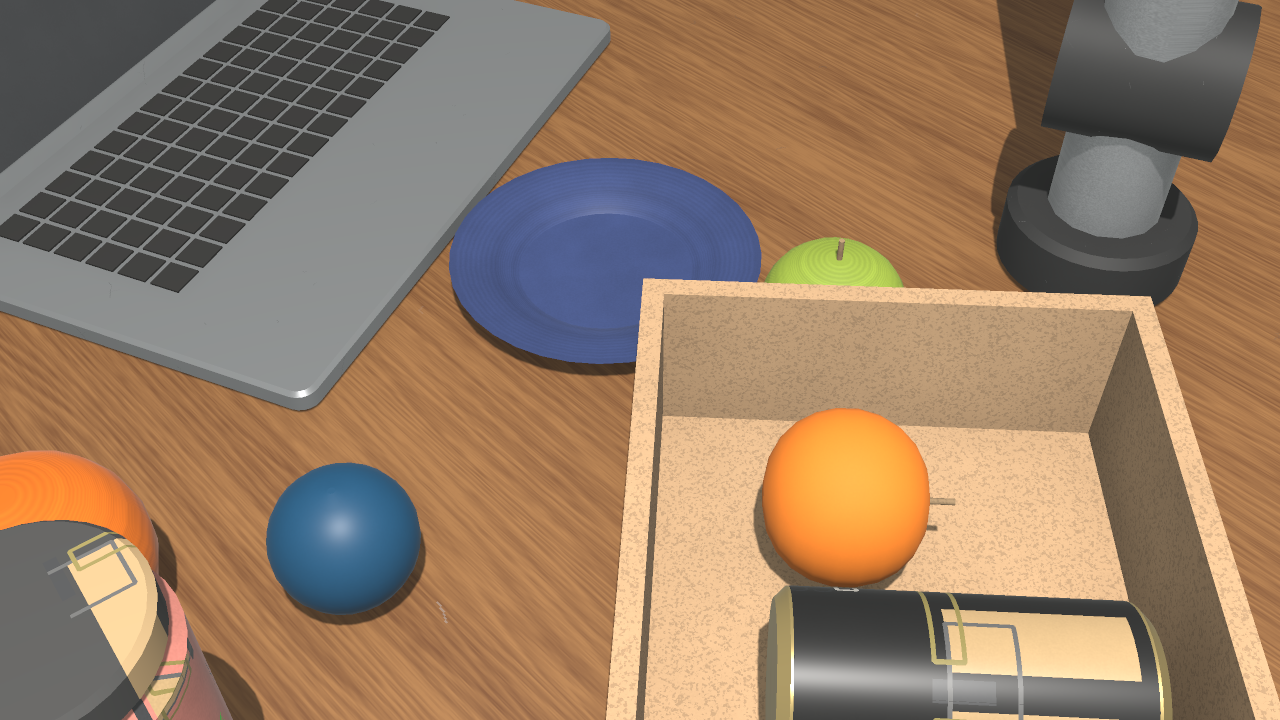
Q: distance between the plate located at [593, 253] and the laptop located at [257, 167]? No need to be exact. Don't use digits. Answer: Nineteen centimetres
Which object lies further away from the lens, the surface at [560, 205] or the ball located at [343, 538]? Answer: The surface at [560, 205]
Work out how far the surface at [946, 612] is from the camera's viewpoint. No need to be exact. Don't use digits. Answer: Forty-two centimetres
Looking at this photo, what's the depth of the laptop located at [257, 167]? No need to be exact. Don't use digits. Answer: Sixty-eight centimetres
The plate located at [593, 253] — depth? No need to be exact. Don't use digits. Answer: Sixty-four centimetres
